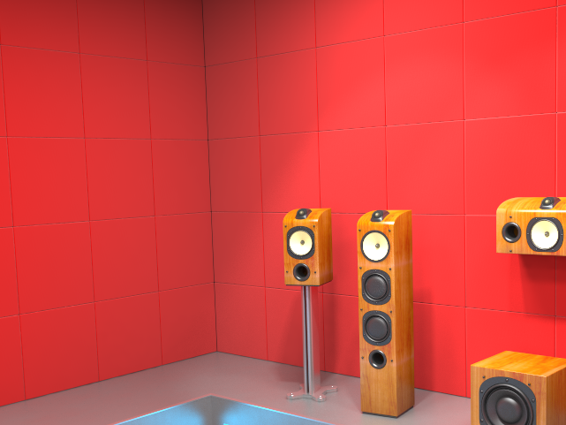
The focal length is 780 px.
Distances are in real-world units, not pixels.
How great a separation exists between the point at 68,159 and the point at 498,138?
8.09 ft

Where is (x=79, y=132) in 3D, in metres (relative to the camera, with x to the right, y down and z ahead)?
(-1.22, -0.47, 4.74)

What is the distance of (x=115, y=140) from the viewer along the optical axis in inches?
194

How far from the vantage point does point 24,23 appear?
14.7 ft

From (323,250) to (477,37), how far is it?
1366 mm

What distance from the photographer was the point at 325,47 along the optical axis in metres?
4.76

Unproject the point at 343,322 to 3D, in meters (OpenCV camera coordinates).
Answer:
(0.37, 0.67, 4.77)

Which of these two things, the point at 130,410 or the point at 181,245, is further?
the point at 181,245

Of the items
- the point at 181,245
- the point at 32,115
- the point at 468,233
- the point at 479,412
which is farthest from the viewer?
the point at 181,245

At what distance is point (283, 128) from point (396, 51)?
3.07 ft

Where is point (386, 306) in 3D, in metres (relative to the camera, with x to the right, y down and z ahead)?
(0.52, 0.47, 3.89)

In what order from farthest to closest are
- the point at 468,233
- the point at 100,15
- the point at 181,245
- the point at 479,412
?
the point at 181,245, the point at 100,15, the point at 468,233, the point at 479,412

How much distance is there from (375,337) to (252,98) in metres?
1.98

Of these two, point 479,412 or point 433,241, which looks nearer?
point 479,412

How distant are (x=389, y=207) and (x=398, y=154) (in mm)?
306

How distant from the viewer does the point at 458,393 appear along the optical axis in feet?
13.9

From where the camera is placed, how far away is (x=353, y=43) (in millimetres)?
4610

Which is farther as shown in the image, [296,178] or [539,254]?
[296,178]

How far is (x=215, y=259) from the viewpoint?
5.52 m

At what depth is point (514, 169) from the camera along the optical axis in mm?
3973

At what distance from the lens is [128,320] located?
5001 mm

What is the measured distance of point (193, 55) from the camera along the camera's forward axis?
540 centimetres

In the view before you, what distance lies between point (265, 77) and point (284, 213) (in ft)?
2.89
